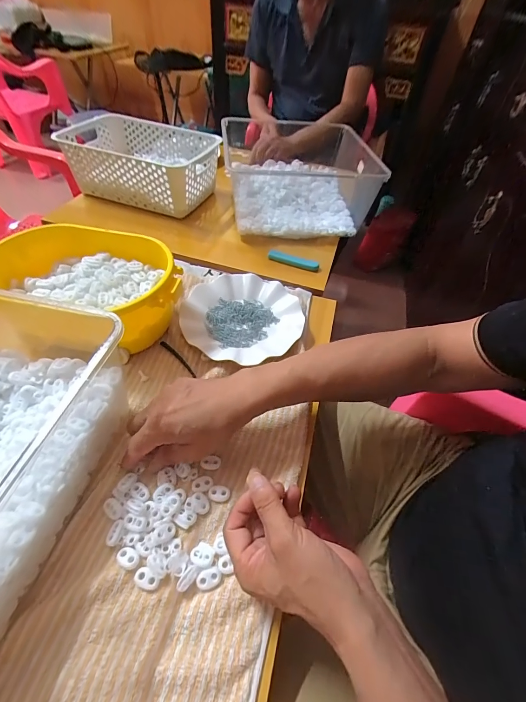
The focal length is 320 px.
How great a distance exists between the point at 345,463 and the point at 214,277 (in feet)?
1.208

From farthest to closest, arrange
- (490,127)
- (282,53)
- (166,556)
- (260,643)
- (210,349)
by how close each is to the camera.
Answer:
(282,53), (490,127), (210,349), (166,556), (260,643)

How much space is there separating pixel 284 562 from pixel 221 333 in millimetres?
309

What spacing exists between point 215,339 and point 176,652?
334 millimetres

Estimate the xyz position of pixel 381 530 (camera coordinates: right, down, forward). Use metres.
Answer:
(0.148, 0.225, 0.397)

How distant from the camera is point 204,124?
1901mm

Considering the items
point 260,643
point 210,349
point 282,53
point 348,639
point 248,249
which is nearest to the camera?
point 348,639

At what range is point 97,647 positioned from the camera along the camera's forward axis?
10.07 inches

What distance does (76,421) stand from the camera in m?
0.300

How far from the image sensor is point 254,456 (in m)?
0.364

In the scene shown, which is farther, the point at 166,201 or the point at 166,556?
the point at 166,201

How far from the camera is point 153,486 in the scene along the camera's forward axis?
1.101 feet

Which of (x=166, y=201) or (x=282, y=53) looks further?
(x=282, y=53)

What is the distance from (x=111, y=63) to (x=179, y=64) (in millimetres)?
536

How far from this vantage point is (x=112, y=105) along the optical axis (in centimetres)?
205.0

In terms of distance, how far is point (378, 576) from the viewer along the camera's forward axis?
1.227 ft

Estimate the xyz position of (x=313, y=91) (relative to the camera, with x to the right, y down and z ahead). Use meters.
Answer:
(0.195, -1.006, 1.230)

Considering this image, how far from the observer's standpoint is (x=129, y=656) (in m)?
0.252

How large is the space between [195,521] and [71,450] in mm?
136

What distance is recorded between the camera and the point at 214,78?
5.016 feet

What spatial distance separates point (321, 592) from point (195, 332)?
1.096 feet

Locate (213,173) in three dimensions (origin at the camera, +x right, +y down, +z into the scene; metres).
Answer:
(-0.113, -0.406, 0.726)

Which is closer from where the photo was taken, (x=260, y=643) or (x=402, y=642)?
(x=402, y=642)
